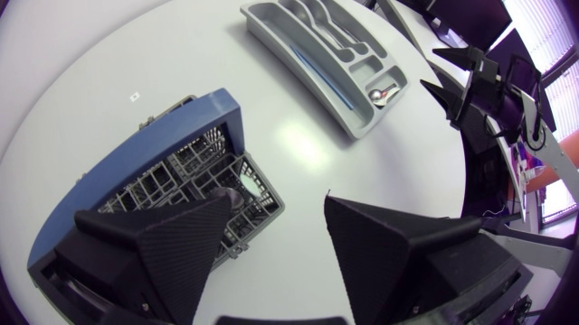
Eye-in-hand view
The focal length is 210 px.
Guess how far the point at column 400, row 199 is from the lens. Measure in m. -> 0.349 m
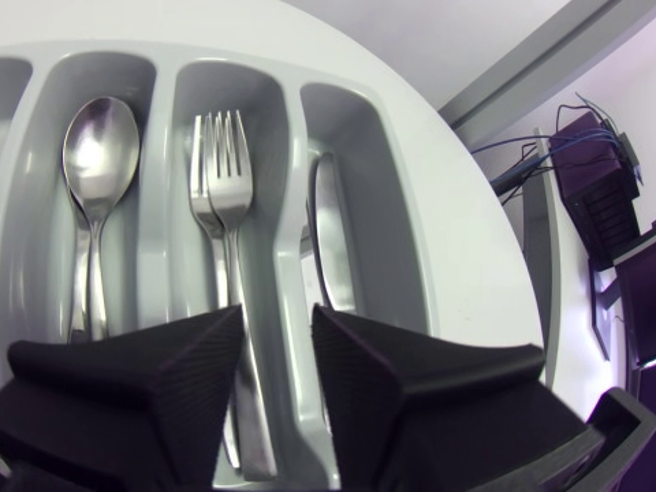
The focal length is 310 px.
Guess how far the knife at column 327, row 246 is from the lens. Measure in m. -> 0.190 m
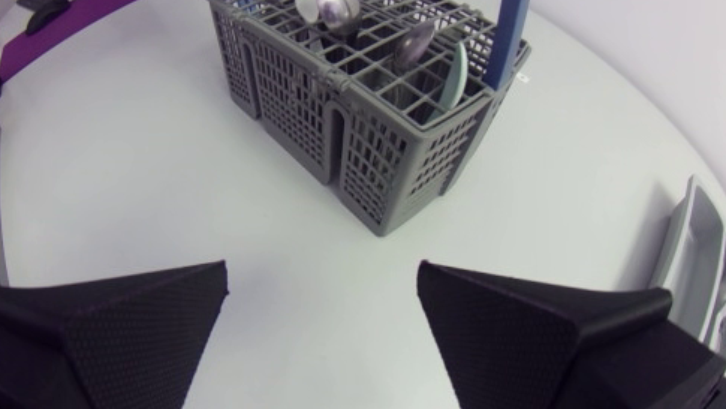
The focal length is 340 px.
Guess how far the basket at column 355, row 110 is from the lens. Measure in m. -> 0.176 m
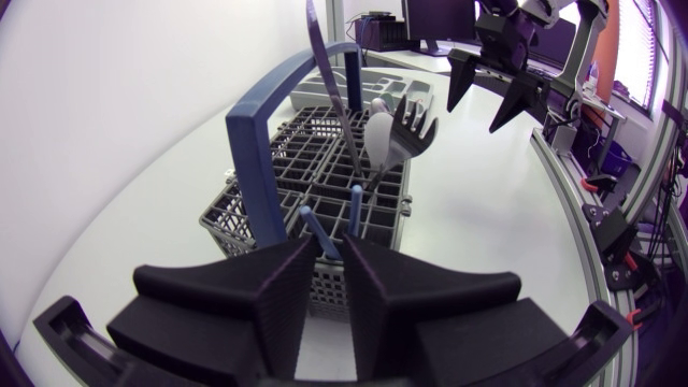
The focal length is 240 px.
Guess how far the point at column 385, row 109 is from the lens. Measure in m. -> 0.255 m
